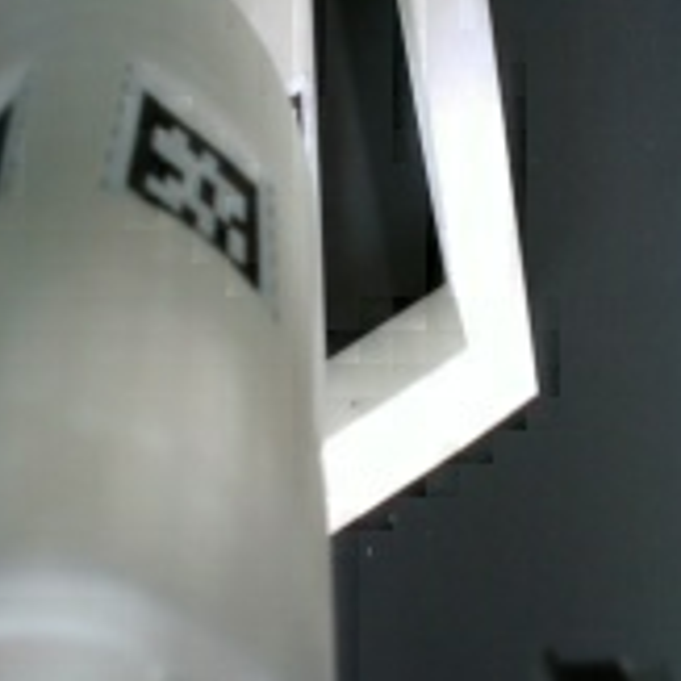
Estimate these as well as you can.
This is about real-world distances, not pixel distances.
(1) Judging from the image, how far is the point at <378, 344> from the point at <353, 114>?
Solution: The real-world distance between the point at <378, 344> and the point at <353, 114> is approximately 4.7 centimetres.
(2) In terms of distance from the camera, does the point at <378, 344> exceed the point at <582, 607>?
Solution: nope
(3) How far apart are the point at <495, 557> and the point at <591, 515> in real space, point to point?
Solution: The Euclidean distance from the point at <495, 557> to the point at <591, 515> measures 4.2 centimetres.
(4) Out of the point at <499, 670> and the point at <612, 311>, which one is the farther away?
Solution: In this photo, of the point at <499, 670> and the point at <612, 311>, the more distant one is the point at <499, 670>.
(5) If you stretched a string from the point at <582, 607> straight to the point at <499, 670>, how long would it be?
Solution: Measured point to point, the point at <582, 607> and the point at <499, 670> are 4.0 centimetres apart.
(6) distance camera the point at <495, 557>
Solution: The distance between the camera and the point at <495, 557> comes out to 27.3 centimetres.
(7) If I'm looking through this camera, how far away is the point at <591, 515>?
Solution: The estimated depth of the point at <591, 515> from the camera is 27.3 centimetres.
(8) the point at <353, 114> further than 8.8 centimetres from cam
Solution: yep
